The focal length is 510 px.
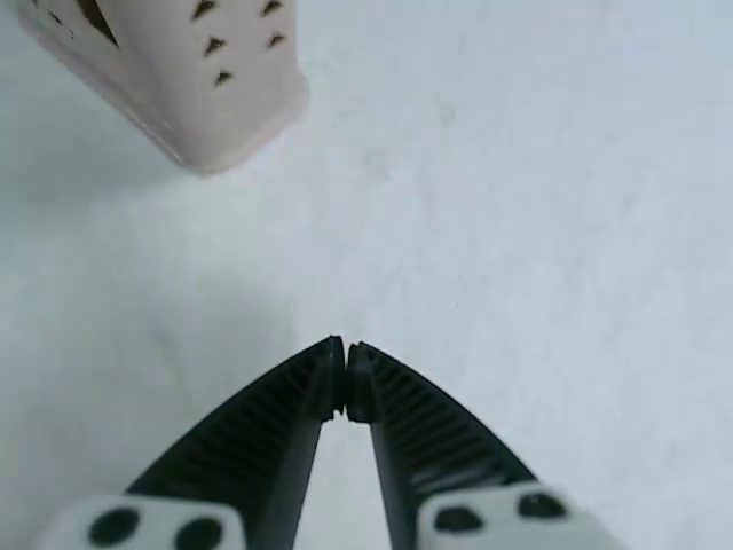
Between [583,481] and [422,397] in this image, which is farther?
[583,481]

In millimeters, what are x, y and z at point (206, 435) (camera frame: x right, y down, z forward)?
(-32, 30, 97)

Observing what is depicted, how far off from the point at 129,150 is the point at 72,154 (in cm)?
2.5

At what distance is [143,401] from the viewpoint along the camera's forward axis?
195 mm

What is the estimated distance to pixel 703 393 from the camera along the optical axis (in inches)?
8.26

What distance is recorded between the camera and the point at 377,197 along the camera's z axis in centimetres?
23.4

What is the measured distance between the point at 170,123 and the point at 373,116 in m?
0.095

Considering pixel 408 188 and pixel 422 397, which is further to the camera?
pixel 408 188

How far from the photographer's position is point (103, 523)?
7.3cm

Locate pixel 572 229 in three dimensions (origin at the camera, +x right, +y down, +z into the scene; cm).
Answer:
(8.8, -2.1, 23.4)

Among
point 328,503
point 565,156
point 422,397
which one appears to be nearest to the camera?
point 422,397

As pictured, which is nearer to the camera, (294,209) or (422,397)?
(422,397)

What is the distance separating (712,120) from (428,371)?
19.8cm

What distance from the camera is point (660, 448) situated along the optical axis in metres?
0.201

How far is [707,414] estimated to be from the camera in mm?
207

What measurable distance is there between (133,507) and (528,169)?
21.7 centimetres

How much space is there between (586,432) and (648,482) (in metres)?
0.028

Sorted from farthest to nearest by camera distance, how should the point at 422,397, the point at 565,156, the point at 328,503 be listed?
the point at 565,156 → the point at 328,503 → the point at 422,397

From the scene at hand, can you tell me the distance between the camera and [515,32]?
0.276 m

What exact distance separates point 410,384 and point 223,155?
0.152m

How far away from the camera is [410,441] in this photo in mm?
97

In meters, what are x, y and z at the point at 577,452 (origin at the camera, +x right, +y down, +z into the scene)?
(0.077, 0.068, 0.199)

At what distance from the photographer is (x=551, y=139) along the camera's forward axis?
0.826 ft
